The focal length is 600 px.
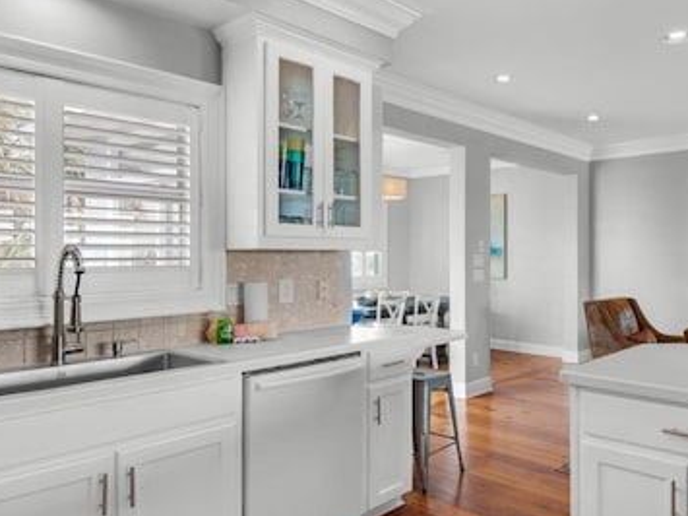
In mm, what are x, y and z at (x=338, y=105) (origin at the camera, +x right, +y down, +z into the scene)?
(-10, -770, 3095)

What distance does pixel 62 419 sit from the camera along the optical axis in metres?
2.03

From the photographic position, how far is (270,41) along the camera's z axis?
278cm

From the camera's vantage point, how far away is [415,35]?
3.63 m

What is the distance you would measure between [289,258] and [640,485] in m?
2.10

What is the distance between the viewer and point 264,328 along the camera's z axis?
2.97 meters

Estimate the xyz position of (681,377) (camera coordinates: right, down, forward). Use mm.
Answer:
(1075, 382, 1743)

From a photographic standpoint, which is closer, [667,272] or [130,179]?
[130,179]

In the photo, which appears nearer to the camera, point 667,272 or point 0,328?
point 0,328

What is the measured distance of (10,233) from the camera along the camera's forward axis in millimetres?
2440

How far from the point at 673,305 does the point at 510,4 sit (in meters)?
4.47

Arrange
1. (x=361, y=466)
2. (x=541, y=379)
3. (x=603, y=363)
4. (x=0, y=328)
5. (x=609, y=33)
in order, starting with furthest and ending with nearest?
(x=541, y=379)
(x=609, y=33)
(x=361, y=466)
(x=0, y=328)
(x=603, y=363)

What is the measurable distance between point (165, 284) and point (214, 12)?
3.90 feet

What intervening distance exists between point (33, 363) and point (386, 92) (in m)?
3.04

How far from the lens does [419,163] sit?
8.60 meters

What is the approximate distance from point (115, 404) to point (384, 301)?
566 cm

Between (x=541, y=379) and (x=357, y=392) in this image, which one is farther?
(x=541, y=379)

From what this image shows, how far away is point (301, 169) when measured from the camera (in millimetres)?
2945

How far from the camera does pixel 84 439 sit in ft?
6.79

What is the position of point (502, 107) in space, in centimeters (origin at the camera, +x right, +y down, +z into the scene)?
(144, -136, 524)

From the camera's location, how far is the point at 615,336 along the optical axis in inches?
182

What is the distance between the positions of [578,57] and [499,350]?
4.99 meters

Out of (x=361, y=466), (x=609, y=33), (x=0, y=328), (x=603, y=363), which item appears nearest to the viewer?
(x=603, y=363)
